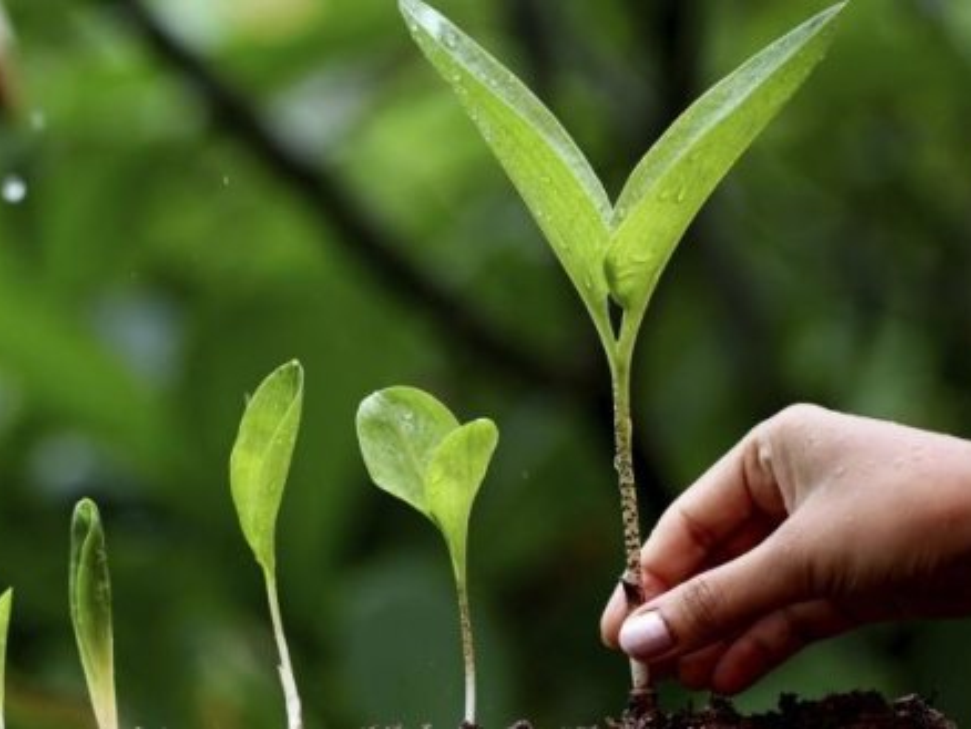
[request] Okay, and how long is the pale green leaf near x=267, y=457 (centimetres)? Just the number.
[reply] 4.9
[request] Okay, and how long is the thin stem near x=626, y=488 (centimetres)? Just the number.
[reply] 9.2
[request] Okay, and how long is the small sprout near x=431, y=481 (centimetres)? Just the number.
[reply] 8.7
